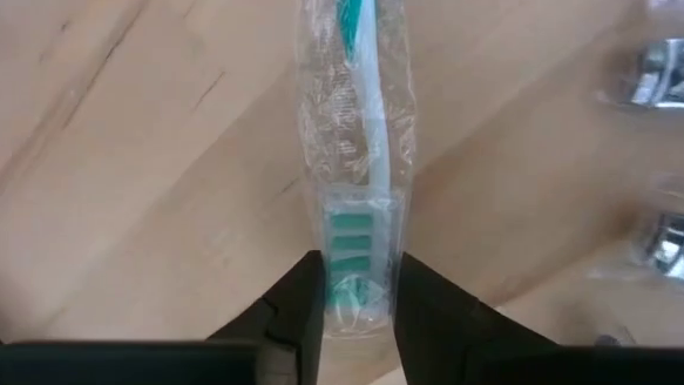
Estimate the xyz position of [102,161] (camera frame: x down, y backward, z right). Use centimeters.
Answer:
(-0.9, -11.0, -7.1)

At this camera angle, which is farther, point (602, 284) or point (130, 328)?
point (130, 328)

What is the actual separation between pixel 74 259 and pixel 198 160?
5.7 centimetres

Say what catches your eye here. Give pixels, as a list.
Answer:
- clear-wrapped toothbrush (361, 163)

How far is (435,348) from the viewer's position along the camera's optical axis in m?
0.070

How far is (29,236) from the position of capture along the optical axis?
0.390 ft

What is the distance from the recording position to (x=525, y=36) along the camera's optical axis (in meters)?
0.088

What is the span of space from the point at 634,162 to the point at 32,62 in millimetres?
163

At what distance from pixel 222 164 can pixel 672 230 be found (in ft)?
0.373

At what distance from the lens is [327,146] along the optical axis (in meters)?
0.091

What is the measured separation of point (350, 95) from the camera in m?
0.087

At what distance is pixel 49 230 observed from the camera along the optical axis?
0.385 feet

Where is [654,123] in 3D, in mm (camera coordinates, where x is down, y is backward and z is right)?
(-16, -88, 72)

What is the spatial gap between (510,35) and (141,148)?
10.2 cm

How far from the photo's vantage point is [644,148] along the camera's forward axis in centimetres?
9.0

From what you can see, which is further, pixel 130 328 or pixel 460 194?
pixel 130 328

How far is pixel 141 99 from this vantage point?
0.104 m
